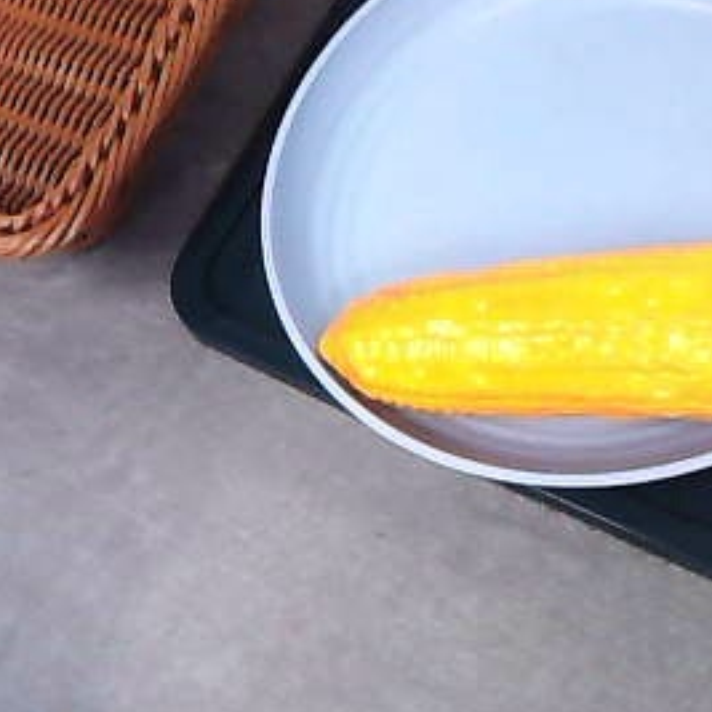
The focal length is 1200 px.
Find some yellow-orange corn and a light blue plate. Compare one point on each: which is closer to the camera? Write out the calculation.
Yellow-orange corn: at (676, 332), depth ≈ 31.3 cm
Light blue plate: at (617, 70), depth ≈ 39.1 cm
Depths: 31.3 < 39.1
Answer: yellow-orange corn
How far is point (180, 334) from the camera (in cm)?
42.1
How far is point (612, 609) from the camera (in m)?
0.342
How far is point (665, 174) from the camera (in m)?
0.375
